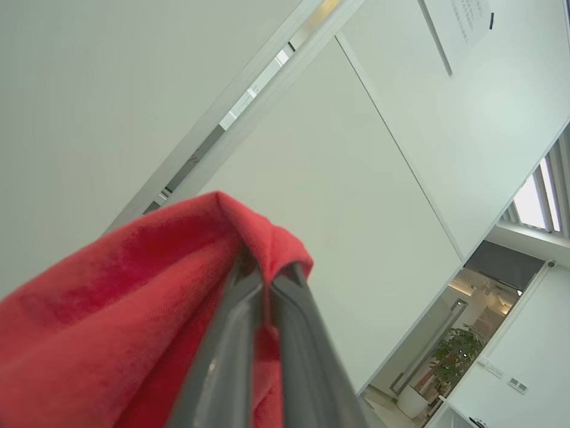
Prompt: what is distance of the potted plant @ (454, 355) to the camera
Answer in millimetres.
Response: 3936 mm

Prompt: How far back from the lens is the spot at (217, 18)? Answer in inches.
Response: 19.2 in

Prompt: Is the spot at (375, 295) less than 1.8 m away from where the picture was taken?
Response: yes

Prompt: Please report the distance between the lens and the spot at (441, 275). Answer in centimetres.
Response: 106.4 cm

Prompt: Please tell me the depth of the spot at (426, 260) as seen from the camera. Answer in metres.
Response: 0.991 m

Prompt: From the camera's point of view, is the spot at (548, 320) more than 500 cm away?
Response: no

